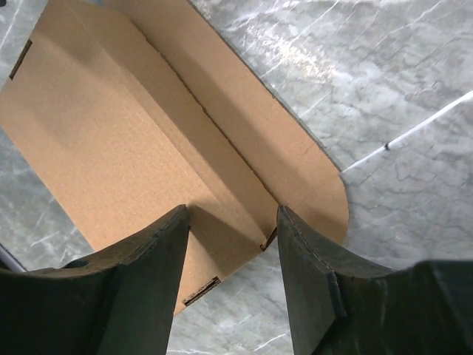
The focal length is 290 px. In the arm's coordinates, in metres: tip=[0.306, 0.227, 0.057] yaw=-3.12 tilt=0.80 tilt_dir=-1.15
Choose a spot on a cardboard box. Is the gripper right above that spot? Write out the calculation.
Cardboard box: at (131, 131)
Going straight down, the gripper lands at: (231, 211)
Error right in the image ≈ -0.054 m
Error up in the image ≈ 0.041 m
Image right, in the arm's axes = (cos(yaw), sin(yaw)) = (cos(-3.12), sin(-3.12)) = (-1.000, -0.022)
Image up, in the arm's axes = (-sin(yaw), cos(yaw)) = (0.022, -1.000)
Move = error right × image right + error up × image up = -0.054 × (-1.000, -0.022) + 0.041 × (0.022, -1.000) = (0.055, -0.040) m
Goal = tip + move = (0.306, 0.227) + (0.055, -0.040) = (0.361, 0.187) m
Distance to move = √(0.055² + (-0.040)²) = 0.068 m
Lined up (within 0.02 m)? 0.068 ≥ 0.02, so no
